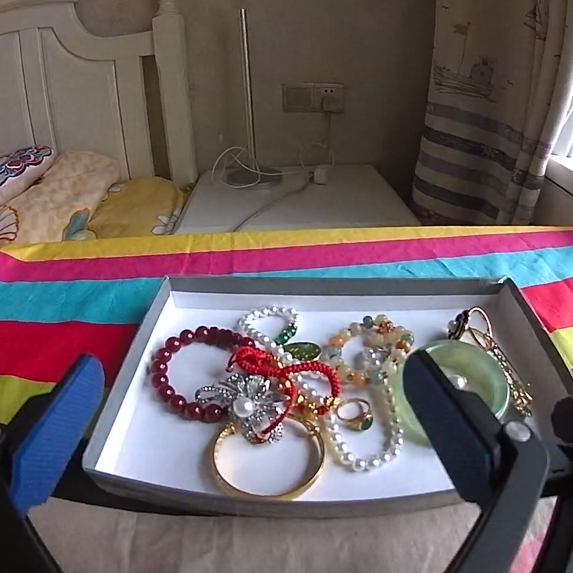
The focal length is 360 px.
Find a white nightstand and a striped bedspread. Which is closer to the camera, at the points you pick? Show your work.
White nightstand: pixel (354, 197), depth ≈ 82.6 cm
Striped bedspread: pixel (40, 306), depth ≈ 30.3 cm
Comparison: 30.3 < 82.6
Closer to the camera: striped bedspread
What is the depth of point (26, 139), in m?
0.961
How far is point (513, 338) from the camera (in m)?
0.227
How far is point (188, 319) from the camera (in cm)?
27.7
